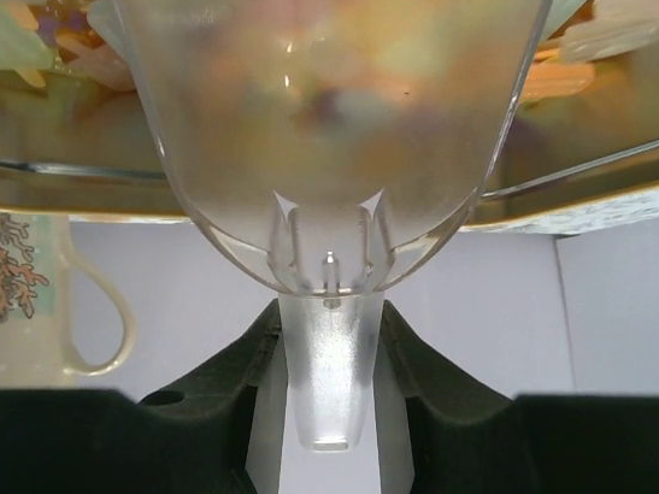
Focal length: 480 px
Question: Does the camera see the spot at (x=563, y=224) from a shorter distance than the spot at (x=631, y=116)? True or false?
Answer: false

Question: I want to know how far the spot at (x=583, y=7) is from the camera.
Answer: approximately 0.112 m

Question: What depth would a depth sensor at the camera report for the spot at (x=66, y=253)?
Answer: approximately 0.346 m

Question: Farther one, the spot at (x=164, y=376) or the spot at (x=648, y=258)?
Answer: the spot at (x=648, y=258)

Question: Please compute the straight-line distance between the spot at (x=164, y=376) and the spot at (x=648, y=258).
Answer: approximately 0.586 m

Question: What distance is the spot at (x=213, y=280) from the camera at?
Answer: approximately 0.505 m

